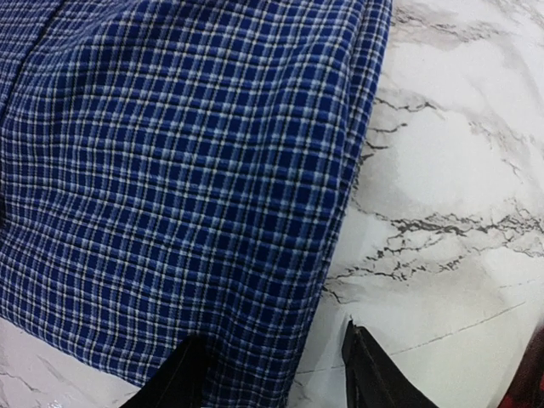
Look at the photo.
The distance from the camera to the dark blue shirt near (188, 170) is 99 mm.
The distance separating point (333, 342) and the dark blue shirt near (188, 170) is roughly 82 mm.
Point (352, 18) lies at a distance from point (288, 310) of about 107 mm.
